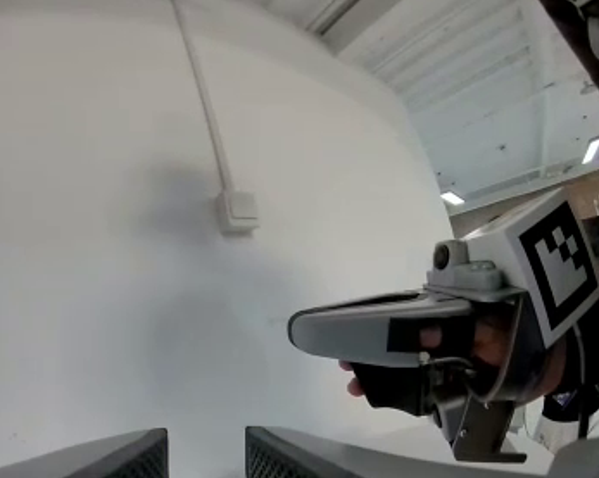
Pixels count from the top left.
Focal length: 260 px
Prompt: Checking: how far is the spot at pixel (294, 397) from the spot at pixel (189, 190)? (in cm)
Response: My estimate is 55.6 centimeters.

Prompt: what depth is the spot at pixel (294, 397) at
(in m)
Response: 0.578 meters from the camera.

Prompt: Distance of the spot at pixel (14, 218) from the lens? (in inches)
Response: Its depth is about 11.1 inches.

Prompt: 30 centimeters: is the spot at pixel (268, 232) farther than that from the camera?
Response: Yes

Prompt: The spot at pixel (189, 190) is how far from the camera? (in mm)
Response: 547 millimeters from the camera.

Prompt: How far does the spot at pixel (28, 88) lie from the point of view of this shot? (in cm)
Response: I'd say 35.4 centimeters.

